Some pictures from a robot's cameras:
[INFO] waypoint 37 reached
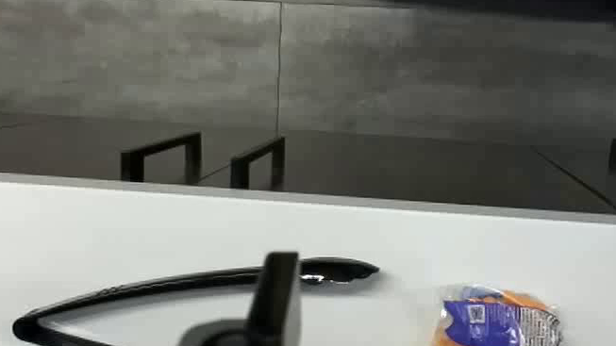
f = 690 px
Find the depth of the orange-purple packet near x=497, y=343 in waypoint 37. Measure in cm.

53 cm.

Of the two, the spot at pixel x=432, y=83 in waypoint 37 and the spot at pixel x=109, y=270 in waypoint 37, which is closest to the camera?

Should be the spot at pixel x=109, y=270 in waypoint 37.

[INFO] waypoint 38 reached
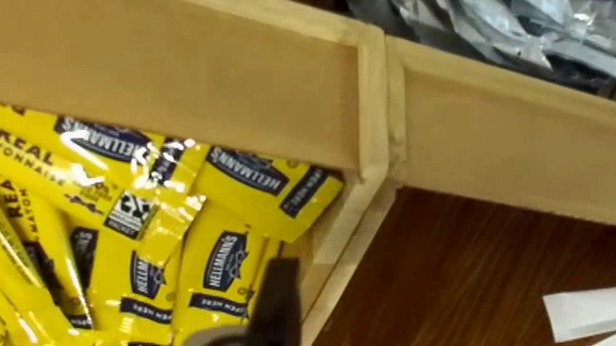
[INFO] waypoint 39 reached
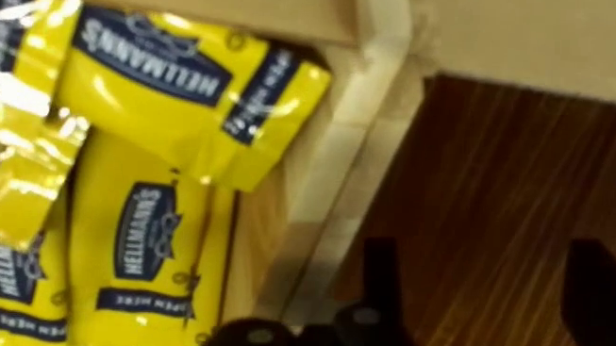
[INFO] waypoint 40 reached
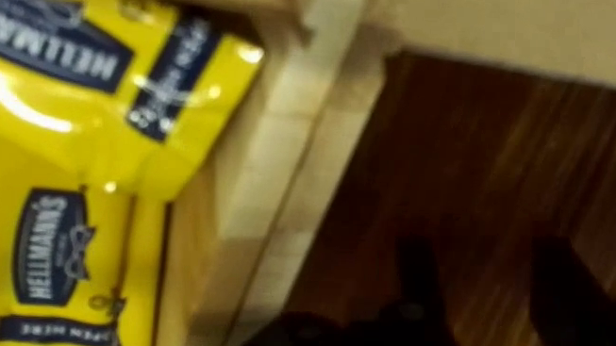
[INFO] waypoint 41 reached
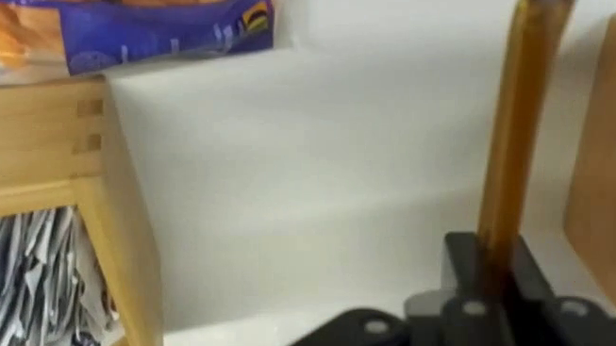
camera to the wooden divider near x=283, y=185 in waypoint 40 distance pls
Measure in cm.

10 cm or so.

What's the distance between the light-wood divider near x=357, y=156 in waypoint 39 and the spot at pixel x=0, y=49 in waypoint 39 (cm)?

I get 6 cm.

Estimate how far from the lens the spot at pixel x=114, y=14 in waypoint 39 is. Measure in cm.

Depth: 11 cm.

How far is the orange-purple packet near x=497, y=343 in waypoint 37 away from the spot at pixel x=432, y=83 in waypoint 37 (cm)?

About 137 cm apart.

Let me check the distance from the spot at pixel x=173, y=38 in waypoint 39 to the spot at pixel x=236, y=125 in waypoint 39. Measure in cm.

Looks like 2 cm.

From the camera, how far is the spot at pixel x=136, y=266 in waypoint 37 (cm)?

Estimated at 58 cm.

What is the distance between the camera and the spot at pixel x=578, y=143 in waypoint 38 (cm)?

Its depth is about 25 cm.

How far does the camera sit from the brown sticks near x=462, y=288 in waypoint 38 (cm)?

Somewhere near 28 cm.

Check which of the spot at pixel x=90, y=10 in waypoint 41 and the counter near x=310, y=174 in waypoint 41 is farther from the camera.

The more distant is the counter near x=310, y=174 in waypoint 41.

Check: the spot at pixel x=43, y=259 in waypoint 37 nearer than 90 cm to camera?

Yes.

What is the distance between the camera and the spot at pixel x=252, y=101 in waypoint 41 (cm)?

The spot at pixel x=252, y=101 in waypoint 41 sits about 25 cm away.

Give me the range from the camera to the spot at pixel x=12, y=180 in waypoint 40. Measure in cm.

It's 11 cm away.

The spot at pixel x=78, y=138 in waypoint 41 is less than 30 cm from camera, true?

Yes.

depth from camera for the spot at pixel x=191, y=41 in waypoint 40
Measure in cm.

Its depth is about 9 cm.

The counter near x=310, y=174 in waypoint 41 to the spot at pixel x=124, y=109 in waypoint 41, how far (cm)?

It comes to 7 cm.

